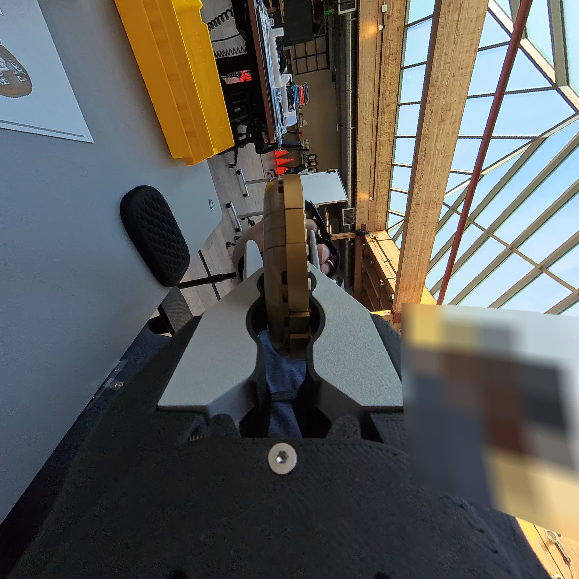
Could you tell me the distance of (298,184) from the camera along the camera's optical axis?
0.105 metres

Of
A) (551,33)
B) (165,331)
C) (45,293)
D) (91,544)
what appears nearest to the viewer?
(91,544)

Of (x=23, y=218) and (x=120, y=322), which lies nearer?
(x=23, y=218)

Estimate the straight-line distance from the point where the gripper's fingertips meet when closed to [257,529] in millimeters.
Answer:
124

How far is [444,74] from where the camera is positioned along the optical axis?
11.101 feet

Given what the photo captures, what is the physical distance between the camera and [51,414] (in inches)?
10.33

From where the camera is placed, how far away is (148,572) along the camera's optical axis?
0.037 m

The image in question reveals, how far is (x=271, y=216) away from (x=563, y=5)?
24.147 ft

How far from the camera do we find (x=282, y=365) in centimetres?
44.4

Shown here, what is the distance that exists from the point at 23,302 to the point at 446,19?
4.987 m

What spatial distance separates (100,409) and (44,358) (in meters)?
0.095

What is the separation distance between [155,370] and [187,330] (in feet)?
0.058

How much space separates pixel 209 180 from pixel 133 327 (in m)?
0.543

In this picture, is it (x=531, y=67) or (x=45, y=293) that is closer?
(x=45, y=293)

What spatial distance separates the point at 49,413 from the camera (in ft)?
0.854

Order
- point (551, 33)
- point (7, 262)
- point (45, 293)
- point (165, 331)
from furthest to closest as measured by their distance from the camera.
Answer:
point (551, 33), point (165, 331), point (45, 293), point (7, 262)

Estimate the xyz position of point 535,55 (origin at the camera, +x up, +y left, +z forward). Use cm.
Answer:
(429.1, -451.3, 446.3)

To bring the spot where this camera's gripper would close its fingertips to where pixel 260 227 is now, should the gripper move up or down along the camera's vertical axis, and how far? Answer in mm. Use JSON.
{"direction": "up", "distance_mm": 52}

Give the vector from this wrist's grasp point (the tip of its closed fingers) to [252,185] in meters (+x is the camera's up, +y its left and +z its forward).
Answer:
(1.961, 0.700, 4.453)

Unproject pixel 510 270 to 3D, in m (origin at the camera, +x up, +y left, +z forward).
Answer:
(0.383, -4.487, 4.934)

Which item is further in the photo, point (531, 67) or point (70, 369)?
point (531, 67)

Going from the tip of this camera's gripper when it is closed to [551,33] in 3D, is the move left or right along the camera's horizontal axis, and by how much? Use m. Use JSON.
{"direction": "right", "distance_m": 4.469}

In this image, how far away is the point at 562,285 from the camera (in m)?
4.098

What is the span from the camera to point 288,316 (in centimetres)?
10.4

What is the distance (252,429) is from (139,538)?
1.037ft

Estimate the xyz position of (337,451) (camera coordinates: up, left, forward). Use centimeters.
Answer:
(-3.4, -1.0, 5.1)

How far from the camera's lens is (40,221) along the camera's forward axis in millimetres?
270
